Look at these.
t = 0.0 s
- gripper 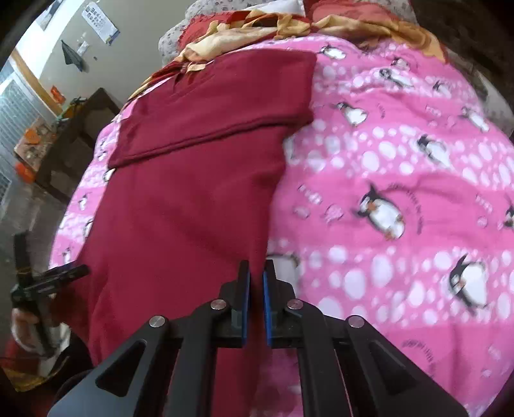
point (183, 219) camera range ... 18 centimetres
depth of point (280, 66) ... 19 centimetres
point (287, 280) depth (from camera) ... 13 centimetres
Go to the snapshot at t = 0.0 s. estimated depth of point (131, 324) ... 15 centimetres
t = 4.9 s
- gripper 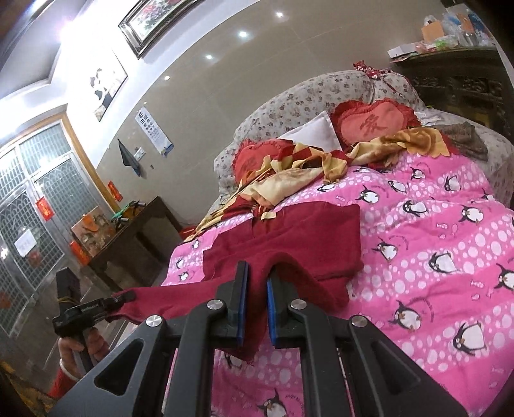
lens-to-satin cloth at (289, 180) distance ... 55 centimetres
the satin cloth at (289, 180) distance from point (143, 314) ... 48 centimetres
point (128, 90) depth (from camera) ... 131 centimetres
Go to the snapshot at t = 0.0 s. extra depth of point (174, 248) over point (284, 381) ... 7 centimetres
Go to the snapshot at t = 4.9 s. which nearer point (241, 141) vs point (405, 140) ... Point (405, 140)
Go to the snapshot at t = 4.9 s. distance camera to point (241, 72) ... 112 centimetres
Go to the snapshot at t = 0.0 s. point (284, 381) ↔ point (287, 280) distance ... 8 centimetres
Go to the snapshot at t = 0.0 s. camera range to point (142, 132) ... 30 centimetres
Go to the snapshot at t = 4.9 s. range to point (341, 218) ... 34 centimetres
